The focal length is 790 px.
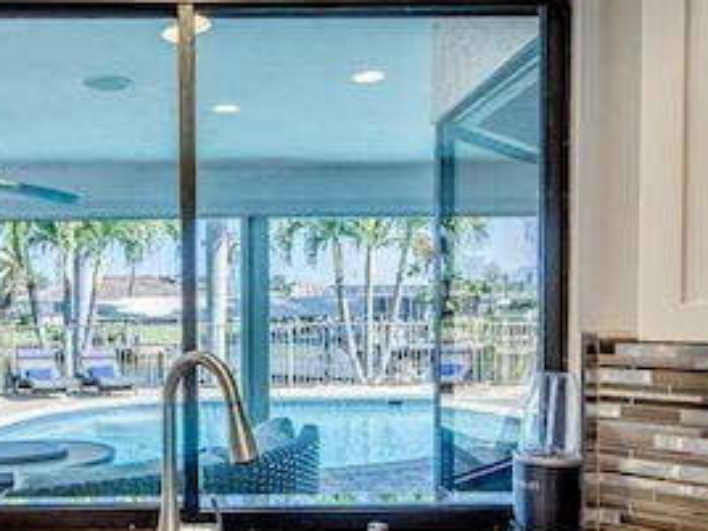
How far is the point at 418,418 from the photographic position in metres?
2.50

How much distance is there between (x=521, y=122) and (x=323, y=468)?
120 cm

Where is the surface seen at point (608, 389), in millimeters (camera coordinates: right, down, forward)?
(498, 255, 1657)

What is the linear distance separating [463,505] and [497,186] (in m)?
0.84

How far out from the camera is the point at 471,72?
88.2 inches

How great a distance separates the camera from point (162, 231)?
1815 millimetres

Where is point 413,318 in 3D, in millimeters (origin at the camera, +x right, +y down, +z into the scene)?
(161, 160, 2343)

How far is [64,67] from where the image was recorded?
8.46 feet

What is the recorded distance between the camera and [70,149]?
3731 millimetres

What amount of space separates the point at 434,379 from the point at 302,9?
3.43 feet

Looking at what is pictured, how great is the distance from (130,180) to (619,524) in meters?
2.39

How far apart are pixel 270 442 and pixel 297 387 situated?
461 millimetres

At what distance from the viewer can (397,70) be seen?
9.41ft

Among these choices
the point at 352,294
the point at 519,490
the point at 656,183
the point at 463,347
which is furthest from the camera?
the point at 352,294

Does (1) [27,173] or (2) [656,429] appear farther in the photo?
(1) [27,173]

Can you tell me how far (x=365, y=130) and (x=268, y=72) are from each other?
1044 mm

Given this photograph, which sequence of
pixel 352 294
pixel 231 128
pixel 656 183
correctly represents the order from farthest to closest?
pixel 231 128 → pixel 352 294 → pixel 656 183

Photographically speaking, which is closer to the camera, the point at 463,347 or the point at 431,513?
the point at 431,513

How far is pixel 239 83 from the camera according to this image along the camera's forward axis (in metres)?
3.02

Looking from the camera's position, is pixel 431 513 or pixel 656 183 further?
pixel 431 513

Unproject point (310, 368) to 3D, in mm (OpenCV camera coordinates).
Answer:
(-166, 376, 2840)

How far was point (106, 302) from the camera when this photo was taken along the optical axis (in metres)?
2.22

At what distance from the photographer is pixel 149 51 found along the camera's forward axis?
7.22 feet
